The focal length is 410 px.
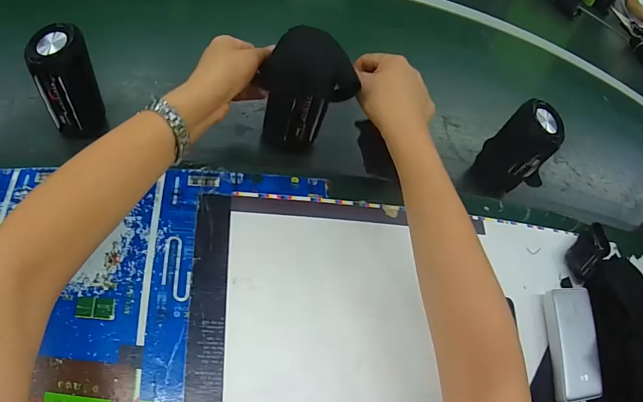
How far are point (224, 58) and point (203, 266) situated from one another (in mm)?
197

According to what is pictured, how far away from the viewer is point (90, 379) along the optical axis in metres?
0.291

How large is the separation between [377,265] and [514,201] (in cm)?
24.7

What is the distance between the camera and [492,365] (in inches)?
10.39

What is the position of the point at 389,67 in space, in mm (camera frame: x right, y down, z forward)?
(66, -124, 366)

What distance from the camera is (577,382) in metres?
0.381

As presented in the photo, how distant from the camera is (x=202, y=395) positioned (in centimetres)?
31.4

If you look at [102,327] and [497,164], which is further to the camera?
[497,164]

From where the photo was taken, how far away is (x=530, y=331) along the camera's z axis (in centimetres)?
44.0

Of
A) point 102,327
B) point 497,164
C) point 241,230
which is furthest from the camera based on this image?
point 497,164

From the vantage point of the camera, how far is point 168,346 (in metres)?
0.329

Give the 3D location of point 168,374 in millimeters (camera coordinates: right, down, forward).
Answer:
(-130, 149, 316)

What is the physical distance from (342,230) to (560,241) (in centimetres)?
33.3

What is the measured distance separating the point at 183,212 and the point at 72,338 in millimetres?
166

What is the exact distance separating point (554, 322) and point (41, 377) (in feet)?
1.816

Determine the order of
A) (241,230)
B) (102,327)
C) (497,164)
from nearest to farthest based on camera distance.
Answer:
(102,327) → (241,230) → (497,164)

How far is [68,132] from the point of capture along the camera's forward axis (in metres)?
0.412

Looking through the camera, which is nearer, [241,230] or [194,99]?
[194,99]

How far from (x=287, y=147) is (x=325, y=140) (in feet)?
0.157

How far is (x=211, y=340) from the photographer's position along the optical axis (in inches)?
13.48

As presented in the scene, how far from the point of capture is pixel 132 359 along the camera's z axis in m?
0.313

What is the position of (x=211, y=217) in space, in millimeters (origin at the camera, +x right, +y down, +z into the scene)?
(-110, 15, 405)
